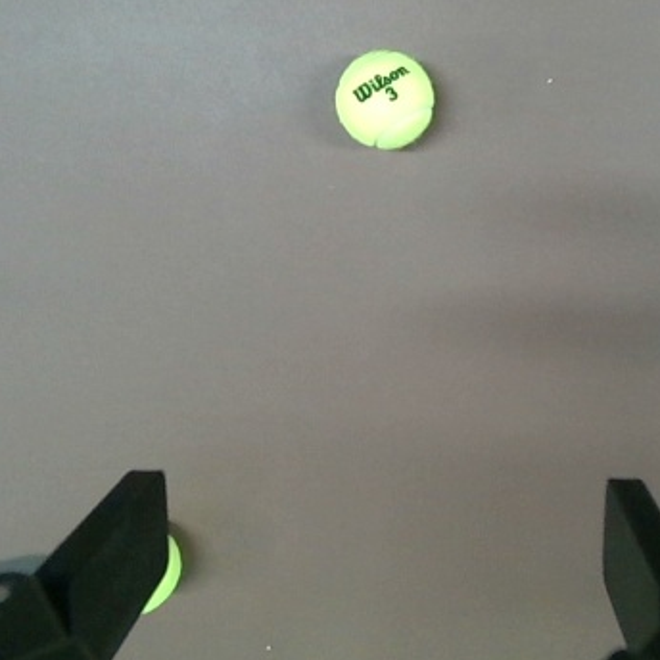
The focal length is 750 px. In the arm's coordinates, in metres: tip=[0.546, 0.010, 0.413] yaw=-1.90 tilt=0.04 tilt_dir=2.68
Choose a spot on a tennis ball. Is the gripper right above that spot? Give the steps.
Tennis ball: at (382, 100)
Going straight down, the gripper lands at: (424, 250)
Gap right in the picture ≈ -0.024 m
Gap up in the picture ≈ 0.111 m
Picture right, in the arm's axes = (cos(yaw), sin(yaw)) = (cos(-1.90), sin(-1.90)) = (-0.323, -0.946)
Picture up, in the arm's axes = (-sin(yaw), cos(yaw)) = (0.946, -0.323)
Move = gap right × picture right + gap up × picture up = -0.024 × (-0.323, -0.946) + 0.111 × (0.946, -0.323) = (0.113, -0.013) m
Goal = tip + move = (0.546, 0.010) + (0.113, -0.013) = (0.659, -0.003) m
Distance to move = √(0.113² + (-0.013)²) = 0.114 m
Lined up (within 0.02 m)? 0.114 ≥ 0.02, so no
